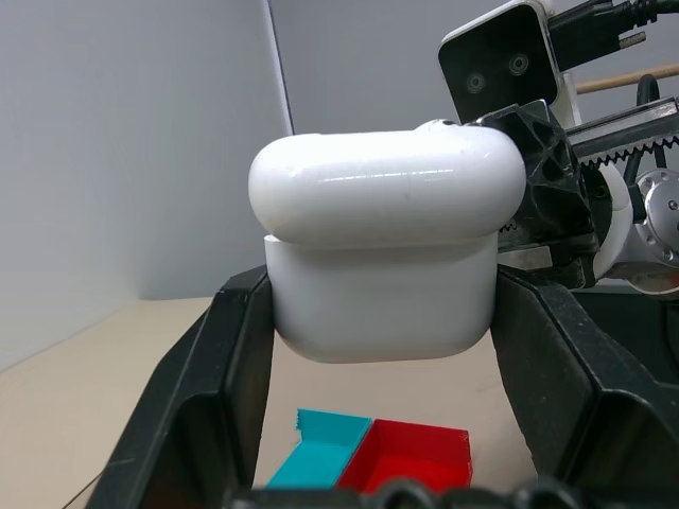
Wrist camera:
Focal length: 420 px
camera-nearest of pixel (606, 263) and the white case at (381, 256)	The white case at (381, 256)
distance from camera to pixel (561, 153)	10.7 centimetres
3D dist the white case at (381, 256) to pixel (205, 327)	3.5 centimetres
